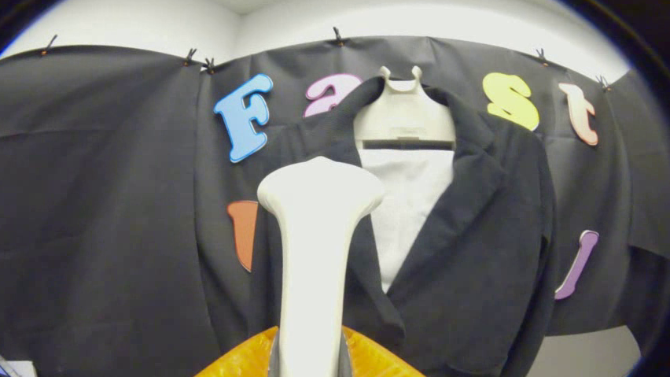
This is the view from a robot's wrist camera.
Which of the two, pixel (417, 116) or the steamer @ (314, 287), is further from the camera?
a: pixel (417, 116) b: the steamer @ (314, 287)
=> a
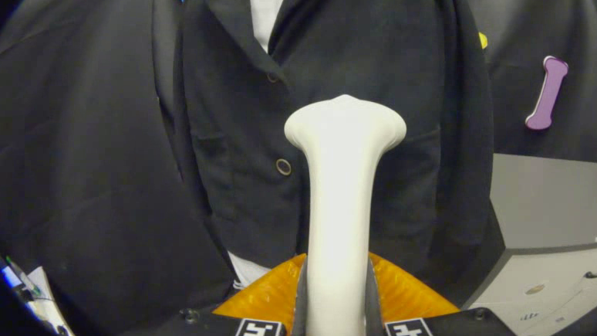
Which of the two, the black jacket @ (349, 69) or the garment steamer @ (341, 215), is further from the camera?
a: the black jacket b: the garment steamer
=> a
